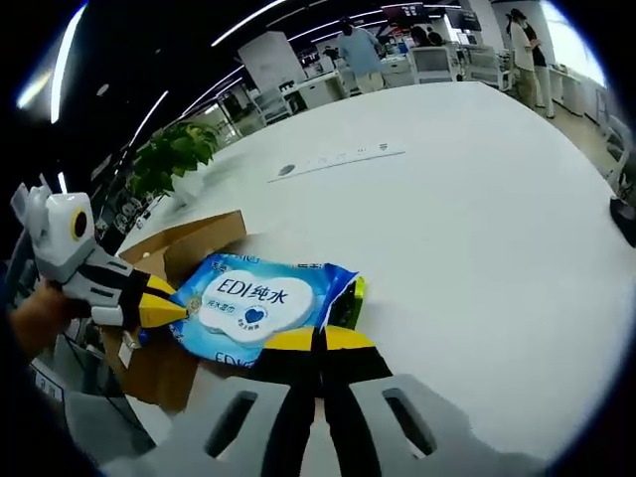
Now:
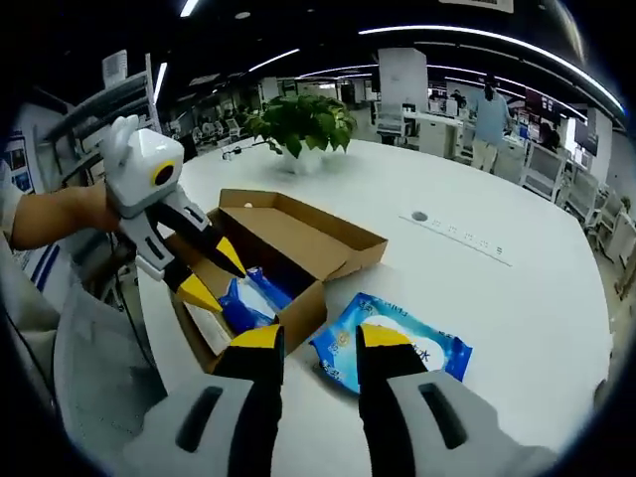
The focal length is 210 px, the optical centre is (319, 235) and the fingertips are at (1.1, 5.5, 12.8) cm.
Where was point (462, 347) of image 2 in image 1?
[336, 271]
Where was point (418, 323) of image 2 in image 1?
[271, 265]
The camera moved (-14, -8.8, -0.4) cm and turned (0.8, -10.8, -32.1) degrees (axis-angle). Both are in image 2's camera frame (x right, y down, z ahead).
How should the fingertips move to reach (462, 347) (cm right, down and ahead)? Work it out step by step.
In image 1: (336, 271)
Lens distortion: too large to triangulate
Estimated depth ≈ 17.5 cm
Right of the camera ≈ 16.7 cm
Down from the camera ≈ 13.0 cm
Offset = (right, down, depth) - fingertips = (16.7, 13.0, 17.5) - (1.1, 5.5, 12.8) = (15.6, 7.5, 4.7) cm
Would the fingertips close on that exact spot? no
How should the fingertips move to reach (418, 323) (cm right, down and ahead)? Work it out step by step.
In image 1: (271, 265)
Lens distortion: too large to triangulate
Estimated depth ≈ 21.7 cm
Right of the camera ≈ 12.1 cm
Down from the camera ≈ 10.7 cm
Offset = (right, down, depth) - fingertips = (12.1, 10.7, 21.7) - (1.1, 5.5, 12.8) = (11.0, 5.2, 8.9) cm
Would the fingertips close on that exact spot? no
